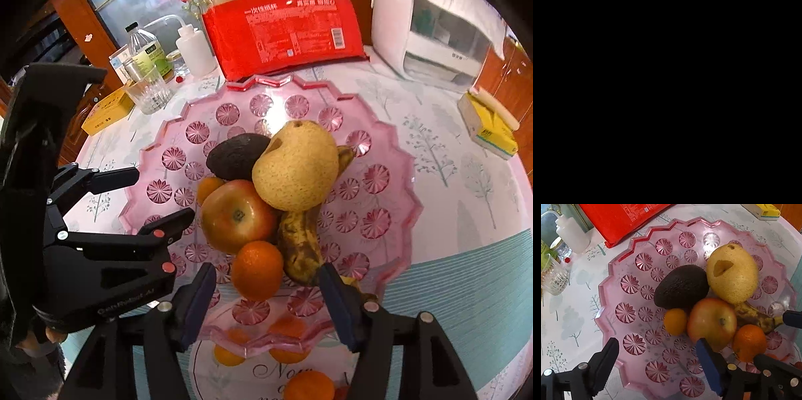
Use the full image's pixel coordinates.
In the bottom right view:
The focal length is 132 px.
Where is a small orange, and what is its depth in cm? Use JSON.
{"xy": [675, 321], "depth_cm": 16.1}
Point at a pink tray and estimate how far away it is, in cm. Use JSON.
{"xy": [612, 293], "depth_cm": 16.7}
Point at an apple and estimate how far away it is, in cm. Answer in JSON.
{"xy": [711, 321], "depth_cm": 12.8}
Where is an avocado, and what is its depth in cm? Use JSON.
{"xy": [681, 286], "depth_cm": 15.8}
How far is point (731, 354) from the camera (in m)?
0.145
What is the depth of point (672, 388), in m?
0.118
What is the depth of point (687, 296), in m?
0.157
